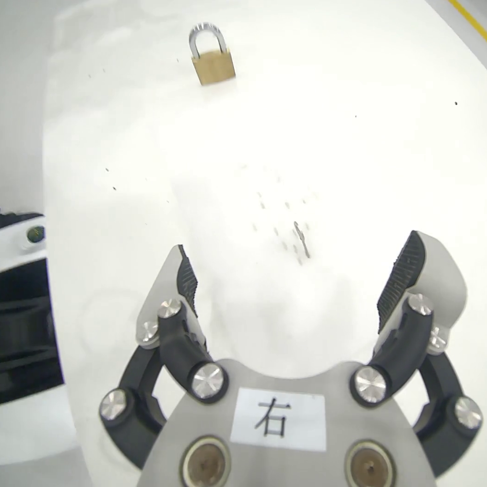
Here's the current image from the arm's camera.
Looking at the picture, what's the actual width of the brass padlock seen at <213, 66>? 4.1 centimeters
